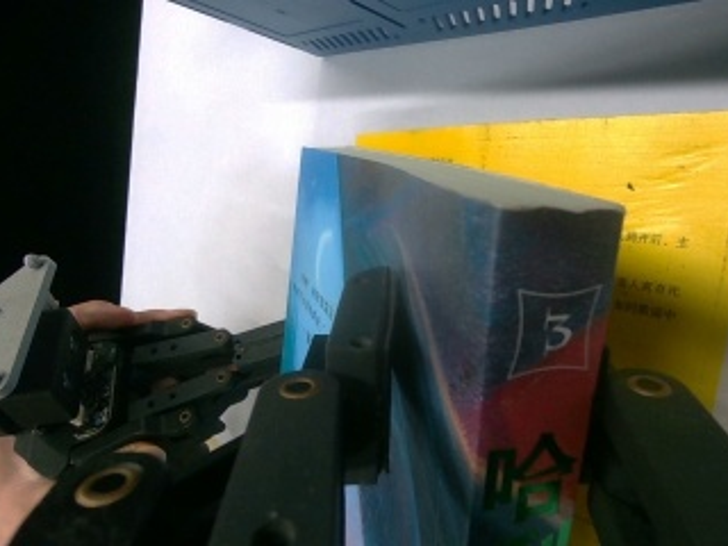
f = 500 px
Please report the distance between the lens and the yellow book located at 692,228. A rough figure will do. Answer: 0.10 m.
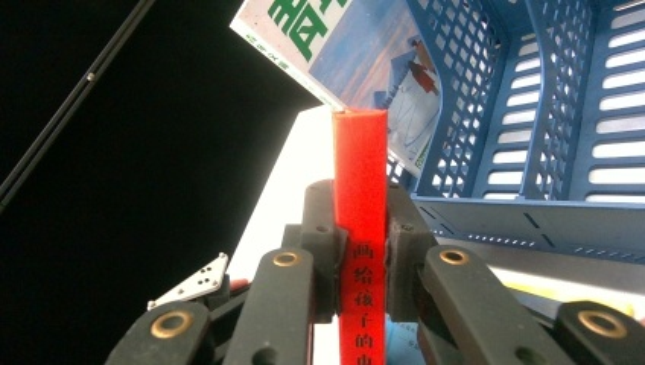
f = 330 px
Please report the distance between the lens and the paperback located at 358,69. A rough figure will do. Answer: 0.32 m.
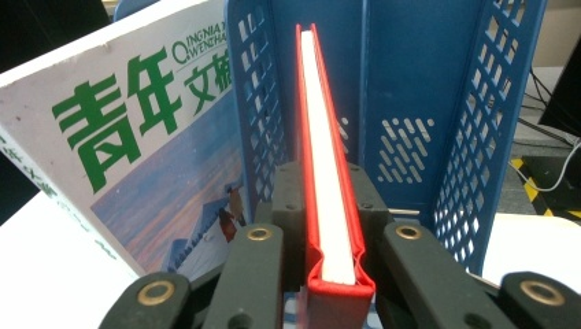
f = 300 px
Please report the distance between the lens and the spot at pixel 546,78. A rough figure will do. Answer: 1.30 m.
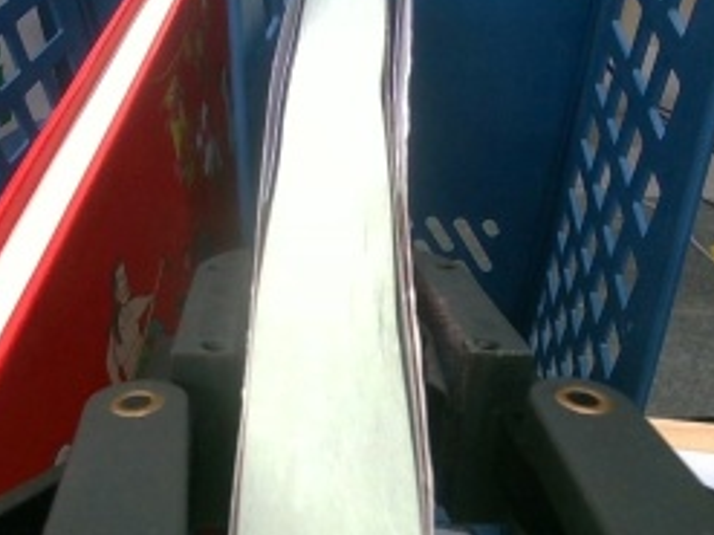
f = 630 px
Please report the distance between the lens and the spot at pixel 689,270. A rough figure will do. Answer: 1.39 m.
